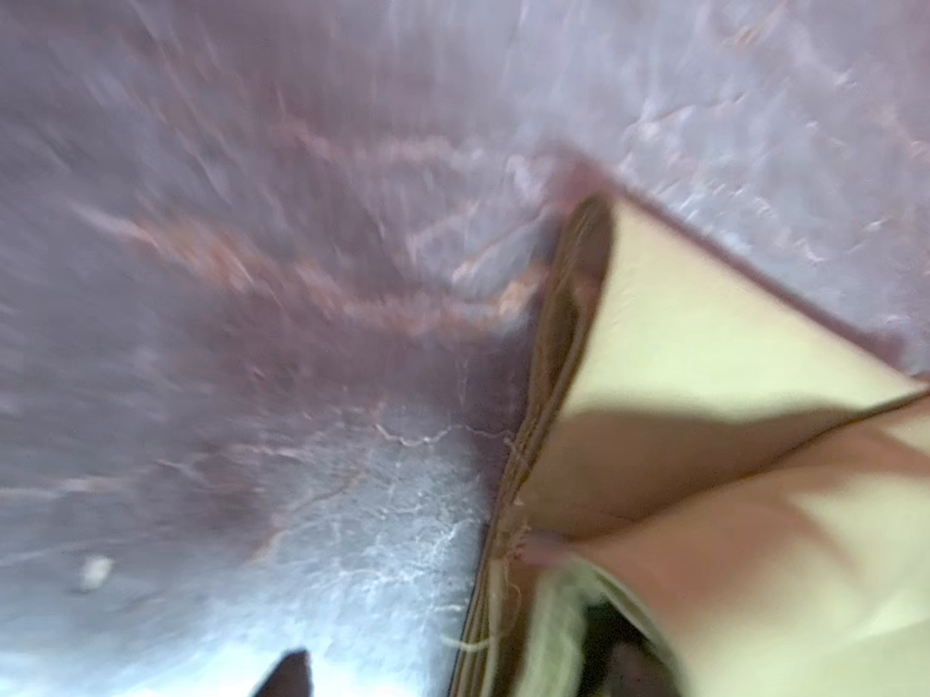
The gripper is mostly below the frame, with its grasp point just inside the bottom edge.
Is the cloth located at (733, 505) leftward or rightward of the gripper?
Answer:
right
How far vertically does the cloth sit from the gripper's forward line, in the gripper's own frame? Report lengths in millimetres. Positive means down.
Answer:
-6
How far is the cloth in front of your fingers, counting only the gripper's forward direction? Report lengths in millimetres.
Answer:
37
